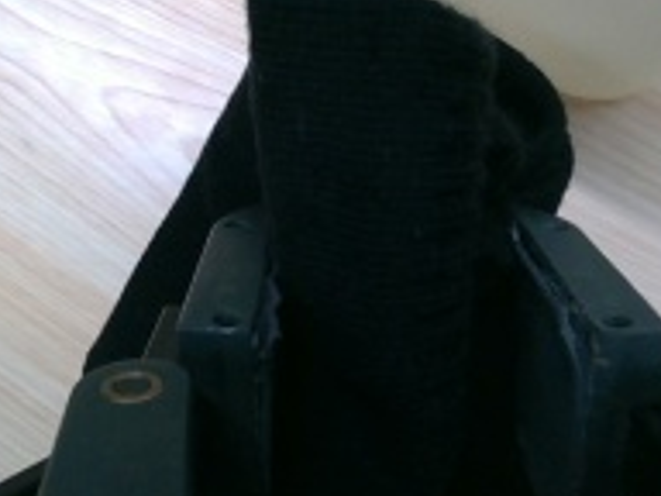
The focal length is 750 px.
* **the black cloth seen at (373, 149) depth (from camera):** 7.5 cm.
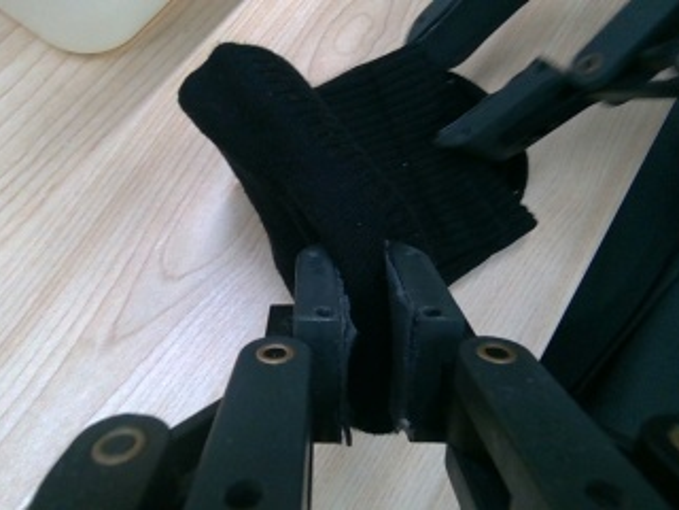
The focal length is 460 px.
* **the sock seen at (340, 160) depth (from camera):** 10.3 cm.
